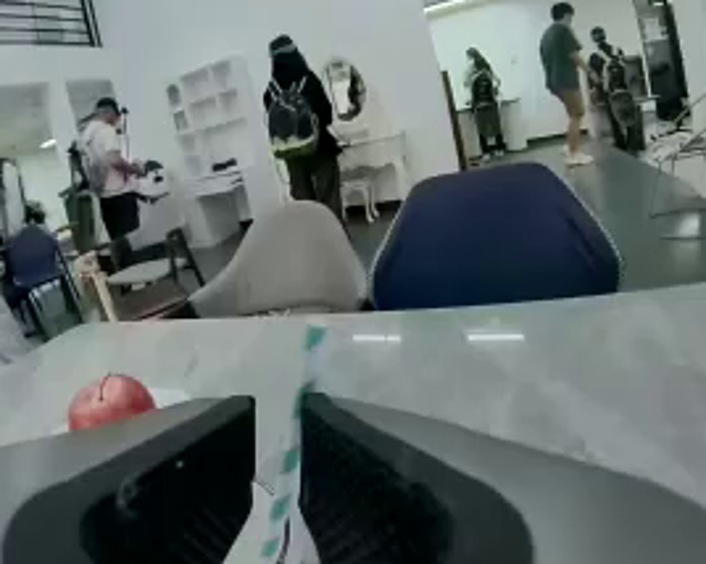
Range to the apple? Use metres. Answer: ~0.31 m
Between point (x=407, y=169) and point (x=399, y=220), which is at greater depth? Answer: point (x=407, y=169)
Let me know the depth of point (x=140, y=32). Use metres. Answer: ~3.66 m
